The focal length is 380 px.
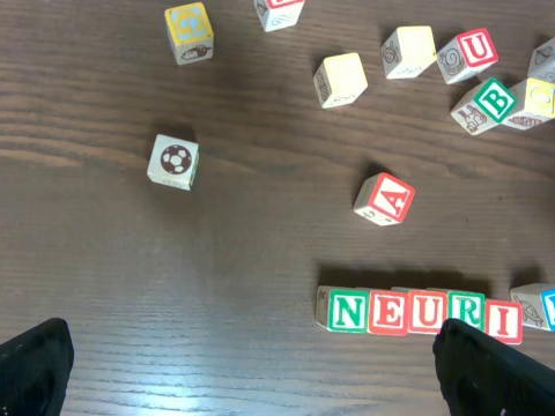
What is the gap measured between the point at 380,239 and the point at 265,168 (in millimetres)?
111

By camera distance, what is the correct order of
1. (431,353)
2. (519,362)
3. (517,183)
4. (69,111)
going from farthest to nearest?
(517,183) → (431,353) → (69,111) → (519,362)

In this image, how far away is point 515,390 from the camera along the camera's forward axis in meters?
0.068

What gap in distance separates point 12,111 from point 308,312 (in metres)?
0.275

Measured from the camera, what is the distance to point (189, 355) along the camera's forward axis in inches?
10.71

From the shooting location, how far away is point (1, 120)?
0.880ft

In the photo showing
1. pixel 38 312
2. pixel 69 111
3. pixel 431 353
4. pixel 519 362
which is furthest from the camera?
pixel 431 353

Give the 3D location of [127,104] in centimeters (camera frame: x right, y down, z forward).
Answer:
(-11.8, -8.2, 28.8)

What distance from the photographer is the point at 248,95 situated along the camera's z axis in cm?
30.8

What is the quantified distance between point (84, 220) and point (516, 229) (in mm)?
355

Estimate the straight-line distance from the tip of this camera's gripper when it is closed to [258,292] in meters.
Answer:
0.196

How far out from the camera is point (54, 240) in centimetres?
26.4

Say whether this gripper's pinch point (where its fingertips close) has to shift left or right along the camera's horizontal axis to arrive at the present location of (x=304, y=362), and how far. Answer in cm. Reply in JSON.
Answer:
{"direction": "right", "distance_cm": 2.8}

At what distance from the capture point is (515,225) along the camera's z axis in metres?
0.337

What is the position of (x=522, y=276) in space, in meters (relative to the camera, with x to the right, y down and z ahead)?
(0.207, 0.058, 0.332)

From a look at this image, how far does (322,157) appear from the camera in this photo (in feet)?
1.025

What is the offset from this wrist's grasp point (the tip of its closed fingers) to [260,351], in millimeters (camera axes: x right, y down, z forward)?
(-5, 75, 187)

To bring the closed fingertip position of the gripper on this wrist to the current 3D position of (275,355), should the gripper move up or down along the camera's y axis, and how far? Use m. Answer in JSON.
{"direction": "down", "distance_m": 0.078}

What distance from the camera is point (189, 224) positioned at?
28.5 cm

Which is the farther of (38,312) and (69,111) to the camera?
(69,111)

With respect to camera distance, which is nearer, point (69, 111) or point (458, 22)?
point (69, 111)

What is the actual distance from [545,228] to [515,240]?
0.032m

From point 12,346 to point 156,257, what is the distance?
20.5cm

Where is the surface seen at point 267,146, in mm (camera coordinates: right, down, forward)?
(-9, -50, 305)

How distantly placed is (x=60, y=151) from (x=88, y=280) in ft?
0.327

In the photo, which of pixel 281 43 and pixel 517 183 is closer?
pixel 281 43

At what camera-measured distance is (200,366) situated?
10.72 inches
